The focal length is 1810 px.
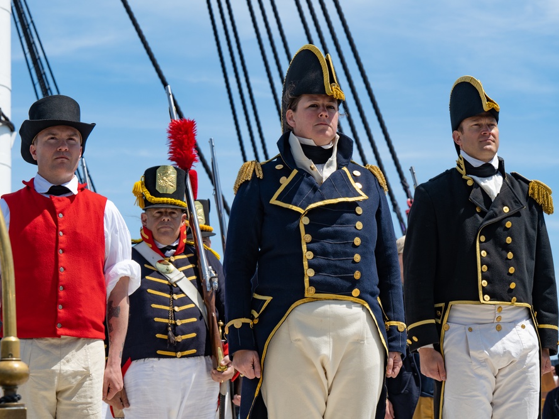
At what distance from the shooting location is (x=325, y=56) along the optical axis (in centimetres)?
775

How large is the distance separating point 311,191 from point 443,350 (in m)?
1.14

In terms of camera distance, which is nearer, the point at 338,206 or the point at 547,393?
the point at 338,206

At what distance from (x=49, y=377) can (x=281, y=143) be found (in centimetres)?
138

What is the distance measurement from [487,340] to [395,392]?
0.46m

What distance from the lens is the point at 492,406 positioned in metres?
7.95

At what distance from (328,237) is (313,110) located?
64 centimetres

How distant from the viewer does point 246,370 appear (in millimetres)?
7048

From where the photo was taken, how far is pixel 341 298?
701 cm

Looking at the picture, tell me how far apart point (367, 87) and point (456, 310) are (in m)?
15.2

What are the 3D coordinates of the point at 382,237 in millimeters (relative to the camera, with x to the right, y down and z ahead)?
(430, 118, 7560)

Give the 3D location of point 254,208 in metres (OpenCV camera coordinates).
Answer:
(-0.10, -0.01, 7.39)

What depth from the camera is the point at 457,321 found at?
810cm

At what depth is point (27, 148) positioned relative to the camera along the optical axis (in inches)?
325

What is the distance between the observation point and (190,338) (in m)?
10.4

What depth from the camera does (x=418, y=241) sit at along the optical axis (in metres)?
8.33

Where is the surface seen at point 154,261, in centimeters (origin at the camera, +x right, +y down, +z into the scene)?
(-74, 31, 1080)

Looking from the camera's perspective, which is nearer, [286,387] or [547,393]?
[286,387]

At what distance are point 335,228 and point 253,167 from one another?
626 mm

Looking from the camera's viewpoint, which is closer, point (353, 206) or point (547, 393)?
point (353, 206)

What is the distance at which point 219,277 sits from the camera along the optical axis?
37.0ft
